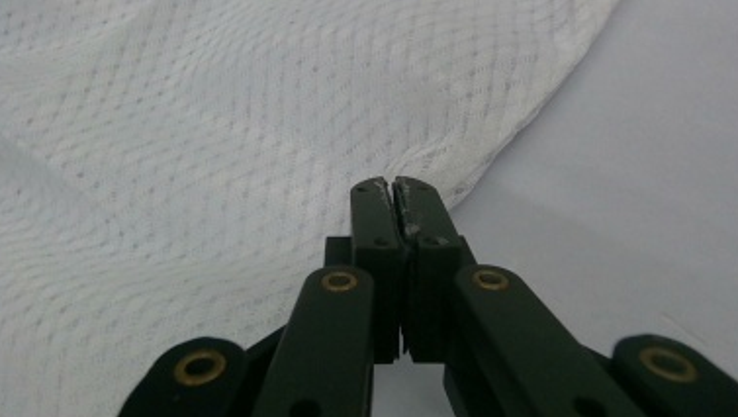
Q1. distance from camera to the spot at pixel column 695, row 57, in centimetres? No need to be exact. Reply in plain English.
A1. Close to 13cm.

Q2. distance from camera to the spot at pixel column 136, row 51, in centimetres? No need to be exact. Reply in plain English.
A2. Close to 17cm.

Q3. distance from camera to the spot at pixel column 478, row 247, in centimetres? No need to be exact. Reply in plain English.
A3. Close to 12cm.

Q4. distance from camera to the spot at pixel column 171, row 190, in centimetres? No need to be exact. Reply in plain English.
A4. Close to 13cm.

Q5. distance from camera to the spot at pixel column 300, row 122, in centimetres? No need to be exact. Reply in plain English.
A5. Close to 14cm.

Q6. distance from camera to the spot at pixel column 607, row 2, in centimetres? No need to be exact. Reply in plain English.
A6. Close to 14cm.

